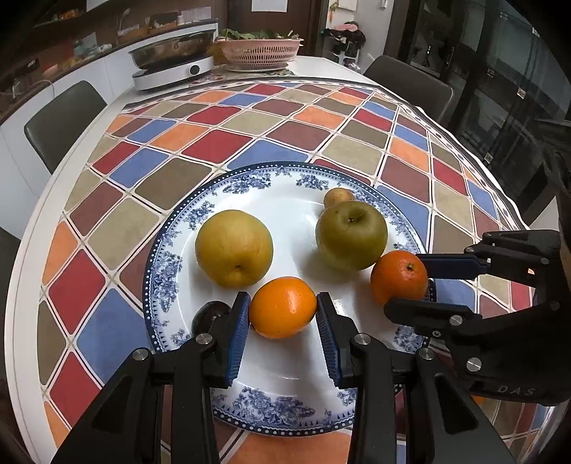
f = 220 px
Prompt: Scanning the picture left to right like English text, which would you reach first, the darker tangerine at pixel column 399, row 282 or the yellow pear?
Response: the yellow pear

Prompt: Does moving the darker tangerine at pixel column 399, row 282 a short way to the left in the image take it farther from the yellow pear?
Response: no

